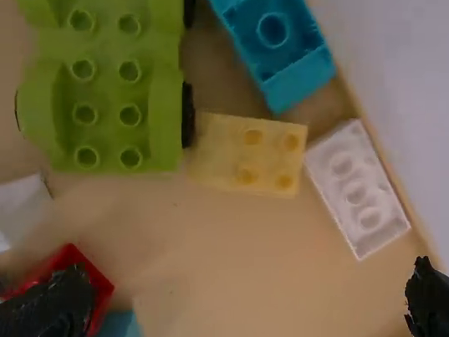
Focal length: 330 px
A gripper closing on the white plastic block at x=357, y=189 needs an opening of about three centimetres.
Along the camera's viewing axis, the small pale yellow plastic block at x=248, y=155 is fourteen centimetres out.
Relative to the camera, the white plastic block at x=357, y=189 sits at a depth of sixteen centimetres.
